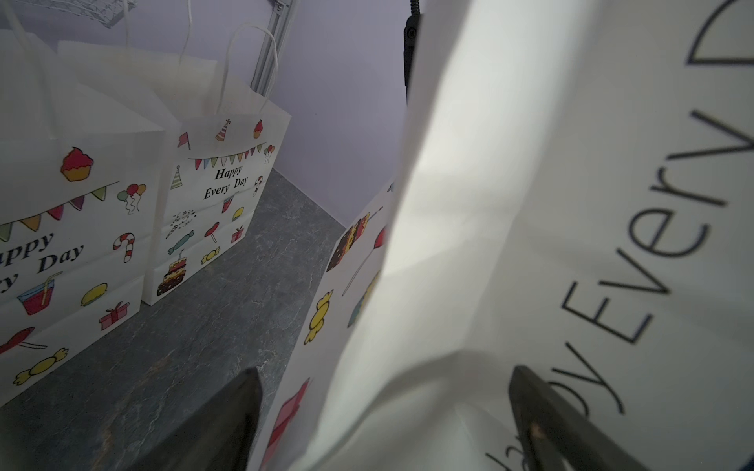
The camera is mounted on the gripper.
Q: How far must you still advance to be level with the bag seen at [79, 148] (metres)?
A: 0.138 m
Q: Estimate the left/right move needed to align the gripper with the bag seen at [79, 148]. (in metres)
A: left: 0.221 m
